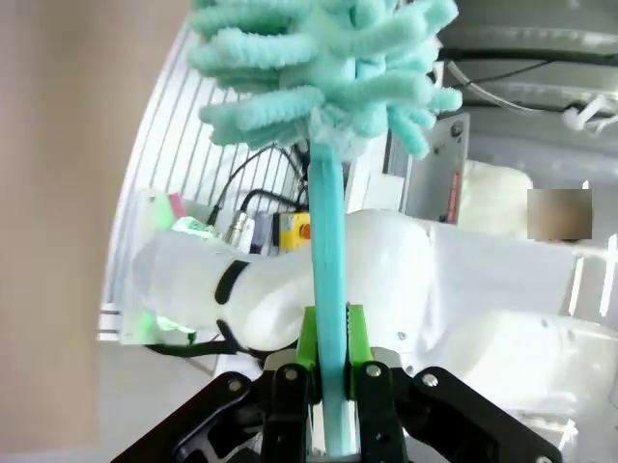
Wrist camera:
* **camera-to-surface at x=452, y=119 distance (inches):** 38.1
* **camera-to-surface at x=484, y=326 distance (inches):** 10.8
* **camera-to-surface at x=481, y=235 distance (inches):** 20.3
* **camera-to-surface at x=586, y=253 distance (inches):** 78.9
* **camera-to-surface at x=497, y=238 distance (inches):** 19.6
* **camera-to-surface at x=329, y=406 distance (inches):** 4.5
